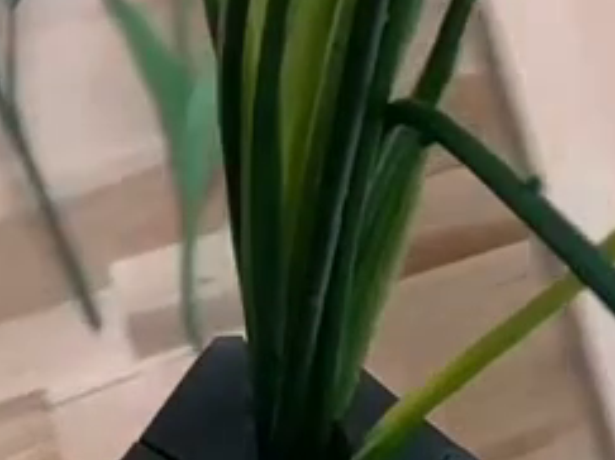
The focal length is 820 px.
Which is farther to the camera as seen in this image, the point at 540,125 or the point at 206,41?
the point at 206,41

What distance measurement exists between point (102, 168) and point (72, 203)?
0.02 metres

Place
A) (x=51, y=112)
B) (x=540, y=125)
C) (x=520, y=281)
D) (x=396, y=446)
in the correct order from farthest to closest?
(x=520, y=281) → (x=51, y=112) → (x=540, y=125) → (x=396, y=446)

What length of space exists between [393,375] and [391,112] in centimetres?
31.3

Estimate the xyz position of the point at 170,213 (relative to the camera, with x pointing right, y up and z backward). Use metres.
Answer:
(-0.062, 0.007, -0.361)

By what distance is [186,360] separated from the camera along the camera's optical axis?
0.36 meters

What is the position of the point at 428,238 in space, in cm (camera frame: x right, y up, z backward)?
(5.7, -0.4, -40.6)

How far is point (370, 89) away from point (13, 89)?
0.29m

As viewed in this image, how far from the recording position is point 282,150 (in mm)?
90

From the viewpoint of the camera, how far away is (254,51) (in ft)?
0.30

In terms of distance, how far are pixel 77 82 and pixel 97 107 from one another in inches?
0.56

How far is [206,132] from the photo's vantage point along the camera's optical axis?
0.37m

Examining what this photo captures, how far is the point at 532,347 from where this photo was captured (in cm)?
41.9

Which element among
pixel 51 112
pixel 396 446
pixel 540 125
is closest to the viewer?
pixel 396 446

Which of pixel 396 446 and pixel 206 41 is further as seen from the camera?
pixel 206 41

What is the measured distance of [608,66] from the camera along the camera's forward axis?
0.27 m

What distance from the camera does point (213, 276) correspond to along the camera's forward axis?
36.5cm

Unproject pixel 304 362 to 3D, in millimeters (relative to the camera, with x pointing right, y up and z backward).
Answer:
(-1, -15, -92)

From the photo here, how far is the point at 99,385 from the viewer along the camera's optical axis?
34.1 centimetres

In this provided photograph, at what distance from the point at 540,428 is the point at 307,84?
364mm

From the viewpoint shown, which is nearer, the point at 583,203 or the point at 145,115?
the point at 583,203

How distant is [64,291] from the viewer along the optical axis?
1.115ft

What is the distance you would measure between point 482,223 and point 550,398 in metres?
0.09
